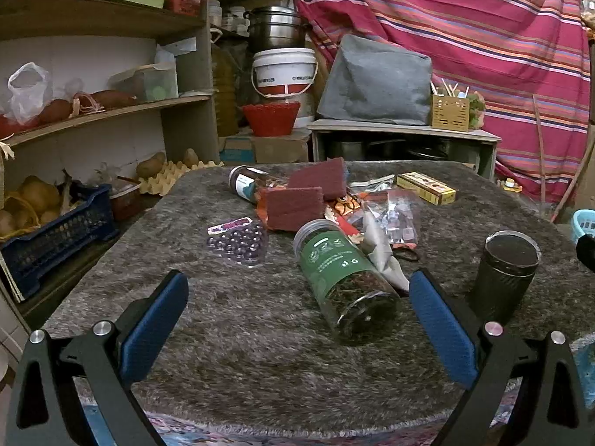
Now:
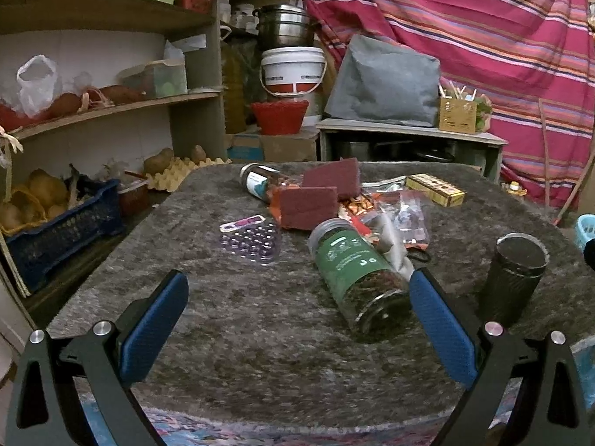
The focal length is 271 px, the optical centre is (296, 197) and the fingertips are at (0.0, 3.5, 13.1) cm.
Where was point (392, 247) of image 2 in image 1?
[375, 247]
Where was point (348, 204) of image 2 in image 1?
[335, 204]
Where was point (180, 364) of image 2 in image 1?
[164, 366]
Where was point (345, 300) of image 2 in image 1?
[326, 302]
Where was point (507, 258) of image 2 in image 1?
[496, 257]
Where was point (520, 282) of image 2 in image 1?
[511, 281]
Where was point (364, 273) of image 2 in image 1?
[345, 275]
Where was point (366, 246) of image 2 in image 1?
[349, 247]
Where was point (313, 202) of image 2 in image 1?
[299, 203]
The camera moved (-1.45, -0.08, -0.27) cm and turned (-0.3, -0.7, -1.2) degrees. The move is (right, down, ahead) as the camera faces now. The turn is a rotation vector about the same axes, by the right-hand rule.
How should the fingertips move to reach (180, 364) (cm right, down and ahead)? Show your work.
In image 1: (164, 366)
Lens distortion: too large to triangulate
Depth ~ 17.5 cm
Right of the camera ~ -9.5 cm
Down from the camera ~ 13.6 cm
Offset = (right, down, depth) - fingertips = (-9.5, 13.6, 17.5) - (0.0, 3.5, 13.1) = (-9.5, 10.1, 4.4) cm
Between the fingers? no
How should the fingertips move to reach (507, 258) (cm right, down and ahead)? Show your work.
In image 1: (496, 257)
Lens distortion: too large to triangulate
Depth ~ 16.7 cm
Right of the camera ~ 17.1 cm
Down from the camera ~ 5.0 cm
Offset = (right, down, depth) - fingertips = (17.1, 5.0, 16.7) - (0.0, 3.5, 13.1) = (17.1, 1.5, 3.6) cm
Between the fingers? no
